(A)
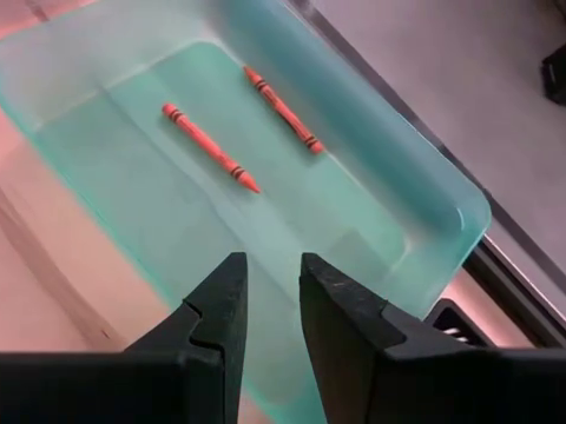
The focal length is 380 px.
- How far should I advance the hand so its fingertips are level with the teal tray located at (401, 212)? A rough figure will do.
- 0.18m.
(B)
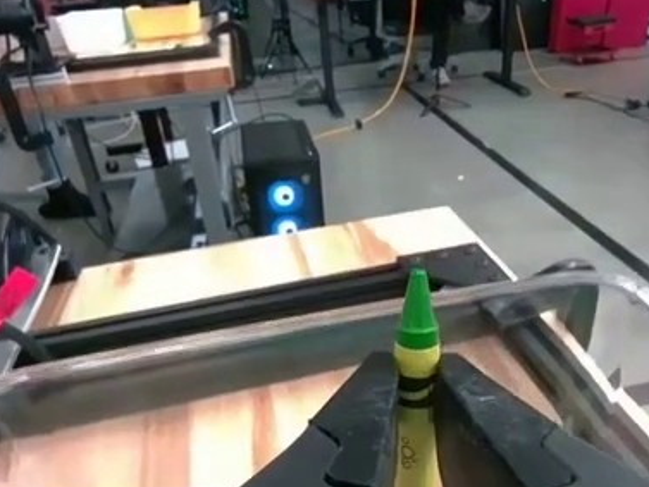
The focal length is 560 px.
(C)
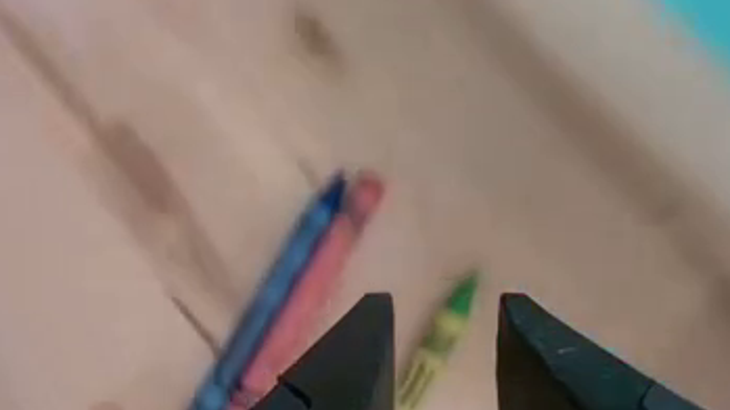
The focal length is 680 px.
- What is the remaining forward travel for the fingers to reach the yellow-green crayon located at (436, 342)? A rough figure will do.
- 0.07m.
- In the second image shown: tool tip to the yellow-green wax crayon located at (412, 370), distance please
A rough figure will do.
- 0.01m.
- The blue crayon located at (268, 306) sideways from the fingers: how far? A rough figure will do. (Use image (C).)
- 0.05m to the left.
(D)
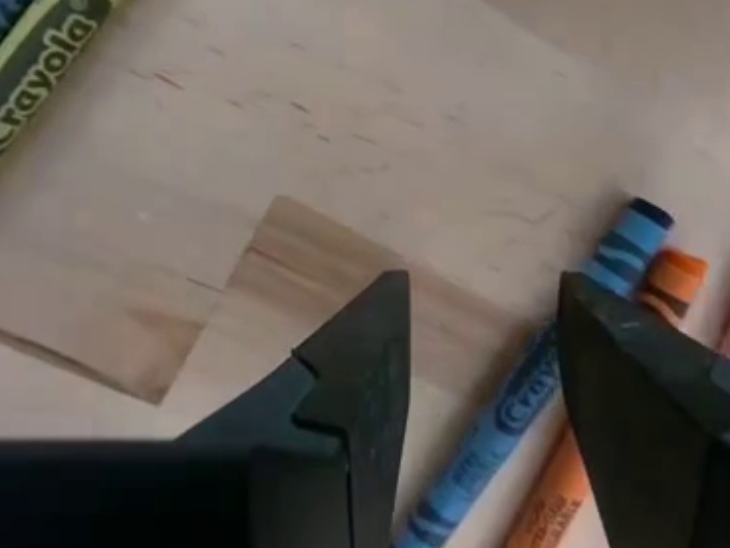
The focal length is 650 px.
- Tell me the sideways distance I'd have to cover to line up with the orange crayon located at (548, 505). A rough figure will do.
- 0.01m to the right.
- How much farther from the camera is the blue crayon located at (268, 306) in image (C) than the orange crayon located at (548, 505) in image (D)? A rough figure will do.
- 0.07m.
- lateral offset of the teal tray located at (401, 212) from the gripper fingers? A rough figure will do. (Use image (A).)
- 0.11m to the right.
